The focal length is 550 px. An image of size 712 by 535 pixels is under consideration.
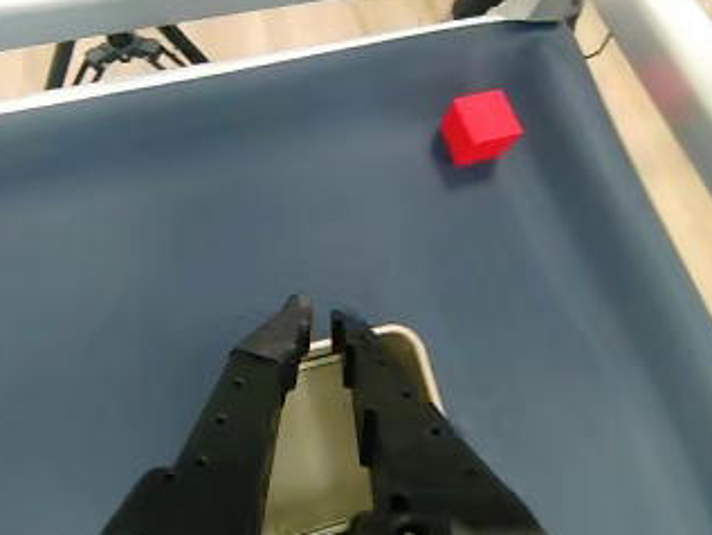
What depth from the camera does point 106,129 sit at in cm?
24.1

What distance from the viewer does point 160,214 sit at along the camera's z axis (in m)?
0.237

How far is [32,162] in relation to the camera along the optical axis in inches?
9.11

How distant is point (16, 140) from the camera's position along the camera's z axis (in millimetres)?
233

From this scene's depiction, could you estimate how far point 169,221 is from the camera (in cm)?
23.7

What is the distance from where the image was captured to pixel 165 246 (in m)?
0.234

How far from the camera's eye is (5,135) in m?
0.232
